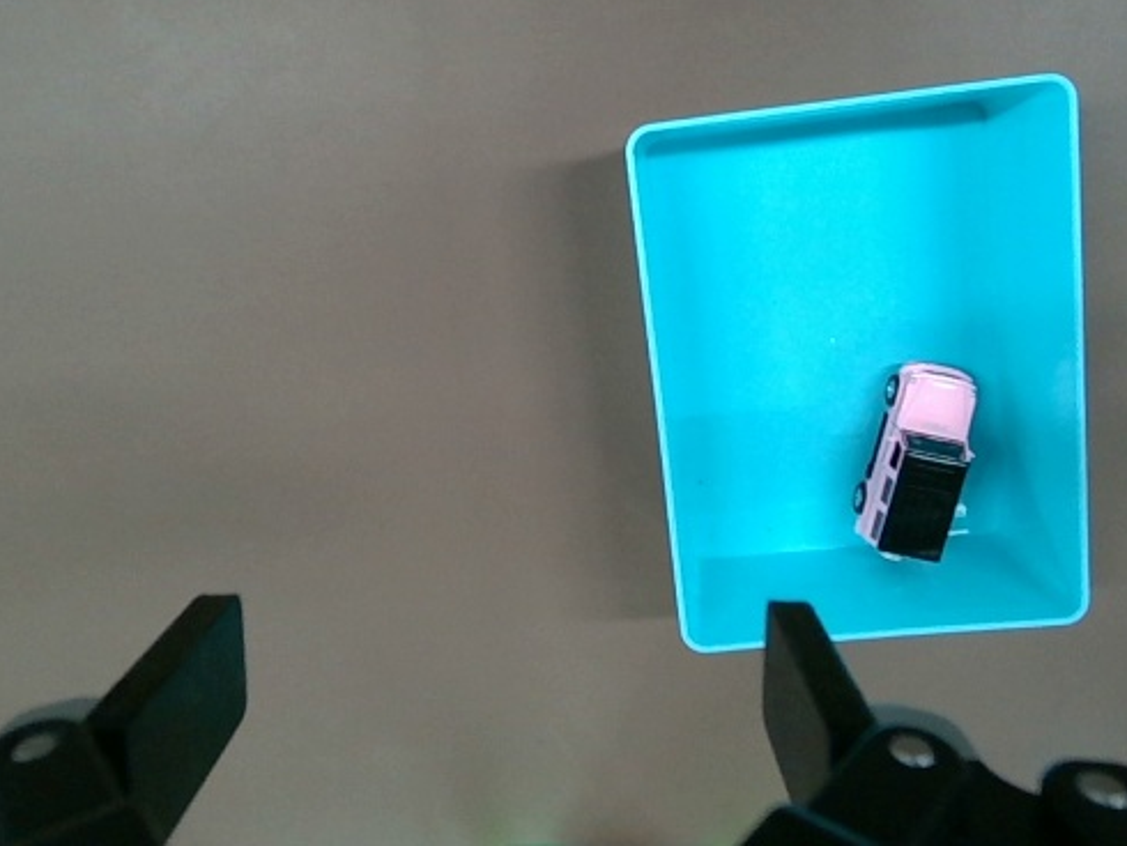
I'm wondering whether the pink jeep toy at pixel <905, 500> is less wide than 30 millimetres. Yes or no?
no
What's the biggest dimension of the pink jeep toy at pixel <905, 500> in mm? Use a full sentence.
End to end, the pink jeep toy at pixel <905, 500> spans about 127 millimetres.
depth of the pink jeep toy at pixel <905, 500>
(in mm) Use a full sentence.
From where the picture was taken, the pink jeep toy at pixel <905, 500> is about 559 millimetres away.
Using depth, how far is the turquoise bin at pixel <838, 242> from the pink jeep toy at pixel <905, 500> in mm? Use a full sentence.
The distance separating the turquoise bin at pixel <838, 242> and the pink jeep toy at pixel <905, 500> is roughly 170 millimetres.
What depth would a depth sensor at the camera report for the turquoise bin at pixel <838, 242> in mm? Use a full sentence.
The camera is separated from the turquoise bin at pixel <838, 242> by 585 millimetres.
